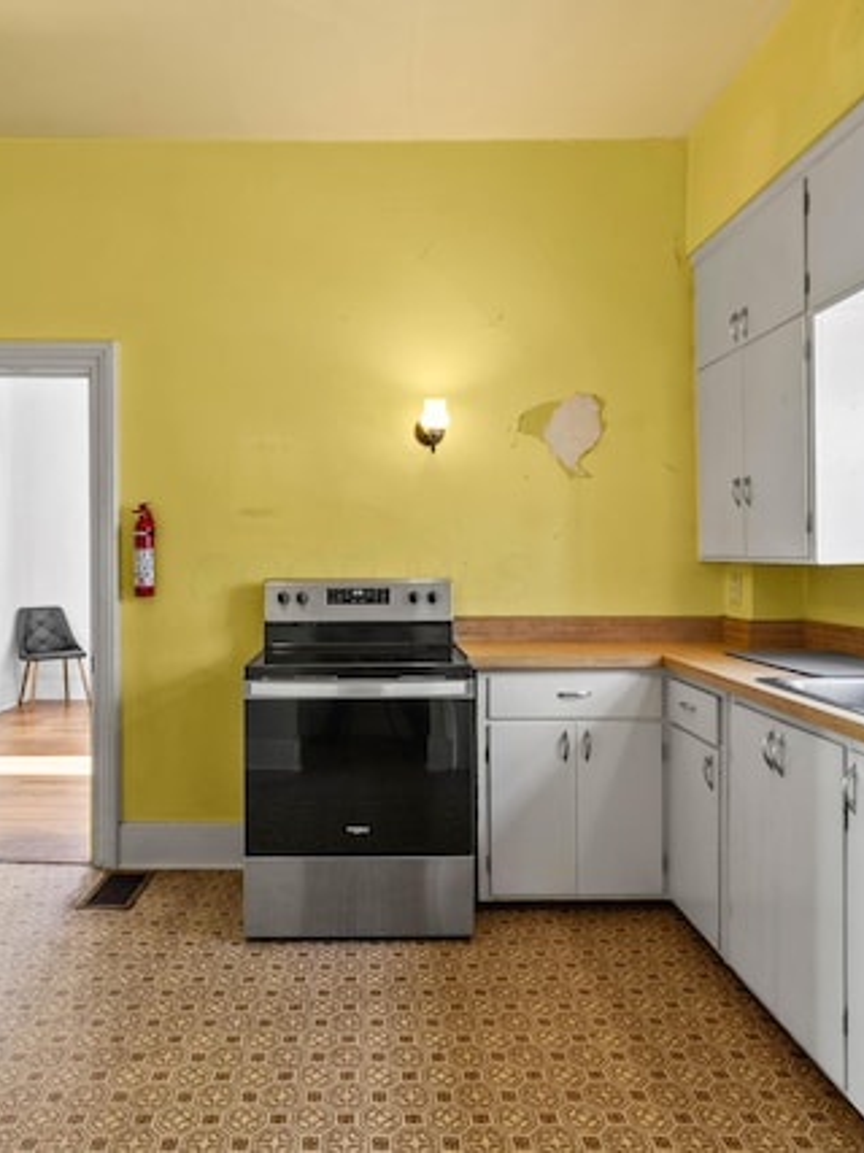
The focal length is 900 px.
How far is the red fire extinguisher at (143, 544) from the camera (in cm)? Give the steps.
Edges: (144, 502), (144, 597)
Actual size ≈ 35.8 cm
Size in pixels = 597 - 502 = 95 px
Depth = focal length × actual size / size in pixels = 900 × 35.8 / 95 = 339.2 cm
